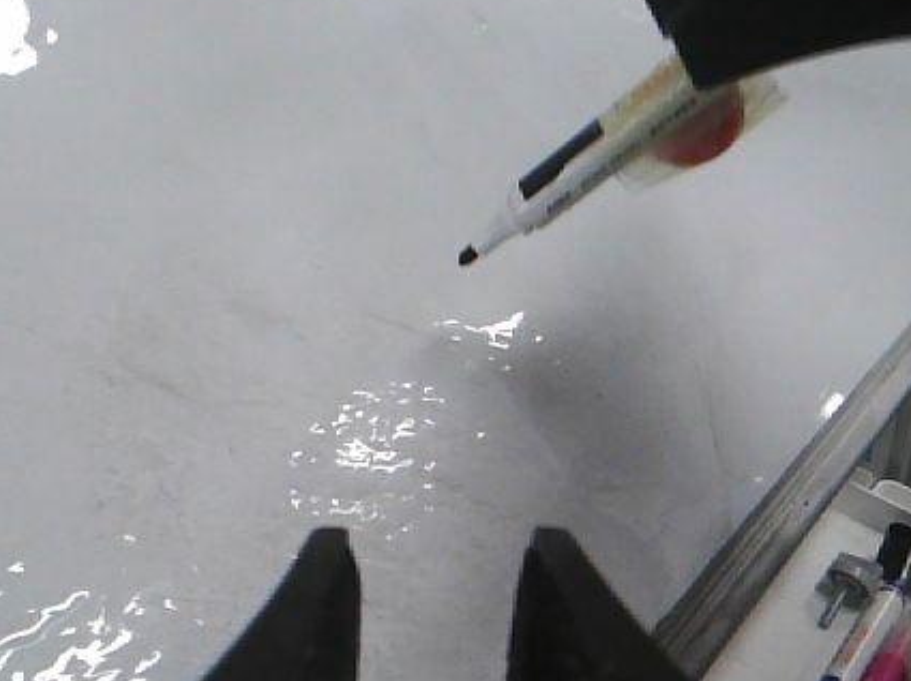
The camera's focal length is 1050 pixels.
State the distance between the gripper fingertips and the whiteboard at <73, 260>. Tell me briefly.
Around 197 millimetres, I'd say.
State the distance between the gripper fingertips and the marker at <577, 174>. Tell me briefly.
Around 191 millimetres, I'd say.
